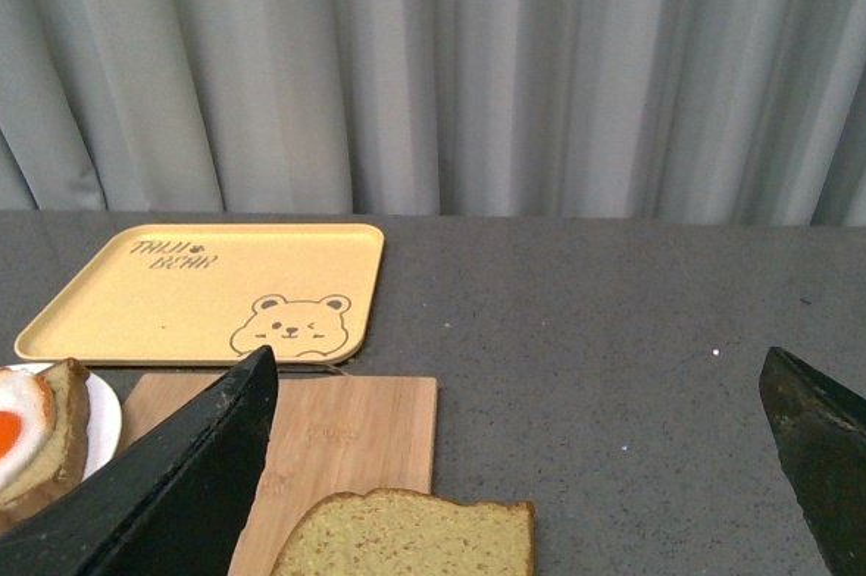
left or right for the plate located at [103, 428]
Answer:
Left.
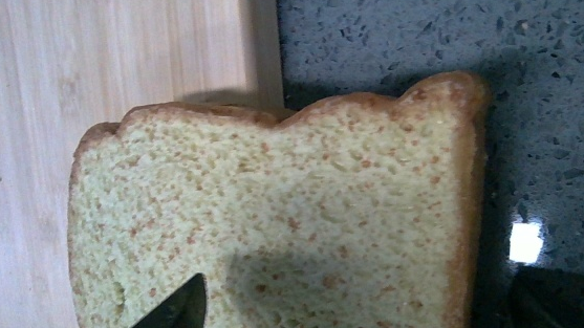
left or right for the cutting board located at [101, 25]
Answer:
Left.
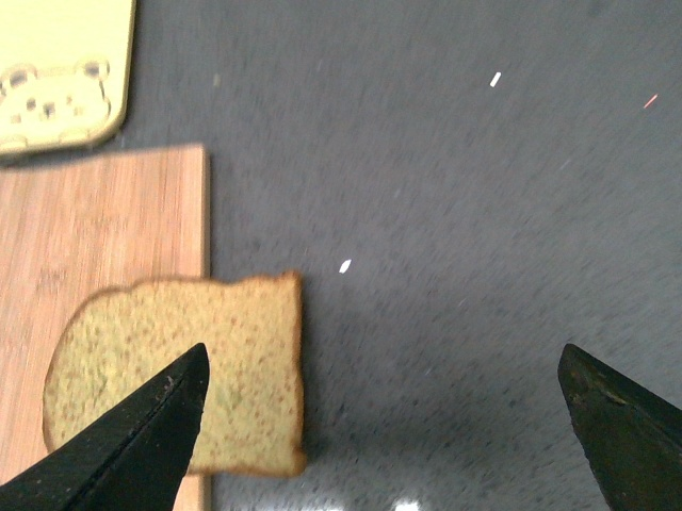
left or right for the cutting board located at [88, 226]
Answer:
Left.
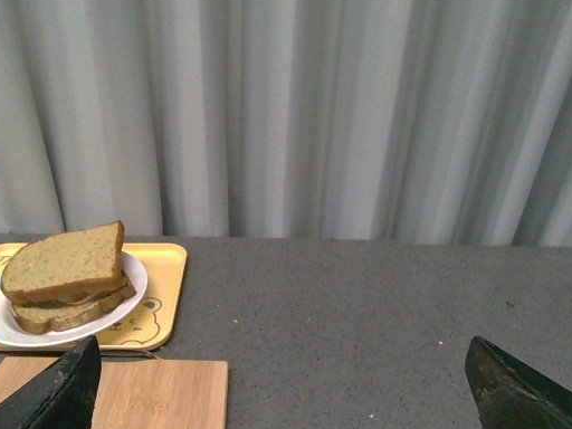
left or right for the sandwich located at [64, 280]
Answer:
Left.
